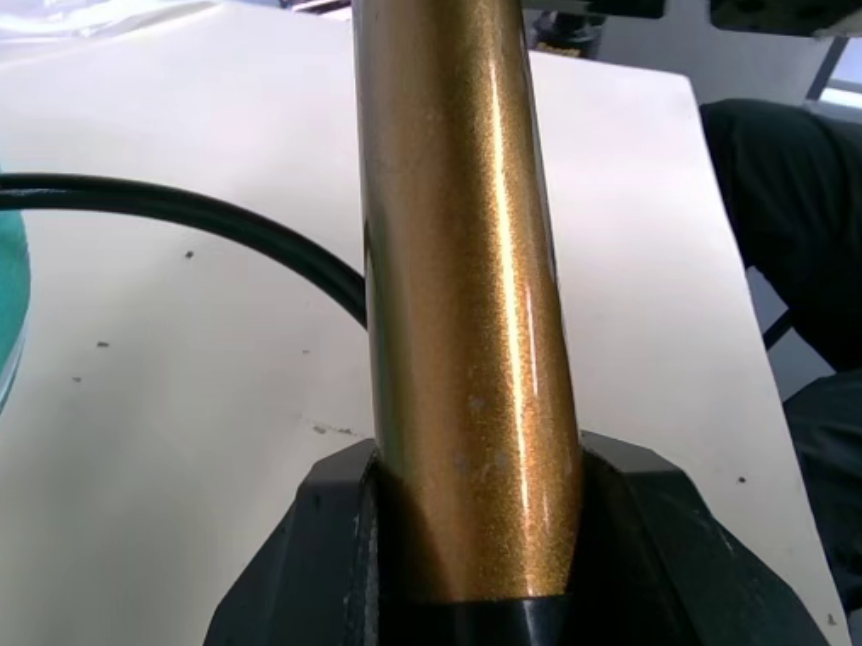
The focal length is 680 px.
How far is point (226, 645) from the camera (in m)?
0.061
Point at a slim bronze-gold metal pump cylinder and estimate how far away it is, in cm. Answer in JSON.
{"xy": [473, 395], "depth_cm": 7.6}
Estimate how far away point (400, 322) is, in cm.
8.2
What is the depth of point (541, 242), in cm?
8.5
